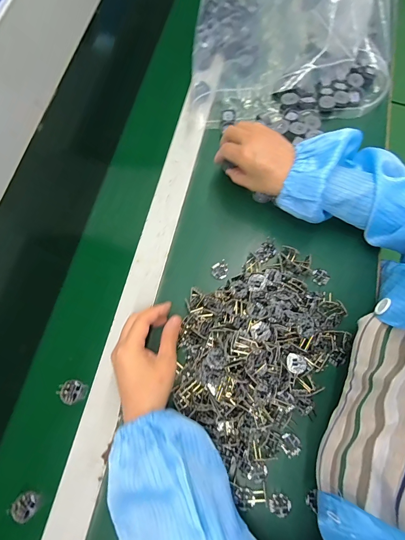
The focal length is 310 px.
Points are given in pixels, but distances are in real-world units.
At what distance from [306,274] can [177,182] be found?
0.245m

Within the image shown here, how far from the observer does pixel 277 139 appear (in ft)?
1.357

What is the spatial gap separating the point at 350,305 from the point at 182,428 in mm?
284

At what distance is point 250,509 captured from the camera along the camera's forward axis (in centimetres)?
34.9

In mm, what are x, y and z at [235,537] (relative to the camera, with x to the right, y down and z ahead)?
(31, 252, 292)

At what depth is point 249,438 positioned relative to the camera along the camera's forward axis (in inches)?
14.47

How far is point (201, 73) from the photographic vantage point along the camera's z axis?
21.15 inches

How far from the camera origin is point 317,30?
52.4 cm

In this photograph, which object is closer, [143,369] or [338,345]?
[143,369]

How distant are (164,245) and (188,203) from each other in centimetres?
10.5

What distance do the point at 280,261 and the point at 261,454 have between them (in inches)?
9.53

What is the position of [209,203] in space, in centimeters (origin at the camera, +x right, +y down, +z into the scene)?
(1.2, -11.4, 52.8)

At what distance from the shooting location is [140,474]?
0.290 meters

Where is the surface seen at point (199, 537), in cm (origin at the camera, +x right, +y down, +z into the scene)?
(-0.2, 22.9, 26.6)

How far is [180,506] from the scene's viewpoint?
10.88 inches

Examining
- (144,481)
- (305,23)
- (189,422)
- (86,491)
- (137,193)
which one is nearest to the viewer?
(144,481)

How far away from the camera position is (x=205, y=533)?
10.58 inches

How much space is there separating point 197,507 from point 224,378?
0.409 ft

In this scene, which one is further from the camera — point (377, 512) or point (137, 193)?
point (137, 193)

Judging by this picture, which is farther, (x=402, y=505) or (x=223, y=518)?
(x=223, y=518)

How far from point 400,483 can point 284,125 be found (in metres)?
0.479

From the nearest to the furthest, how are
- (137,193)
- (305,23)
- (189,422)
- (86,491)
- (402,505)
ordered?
(402,505), (189,422), (86,491), (137,193), (305,23)

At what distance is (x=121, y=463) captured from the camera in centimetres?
30.3
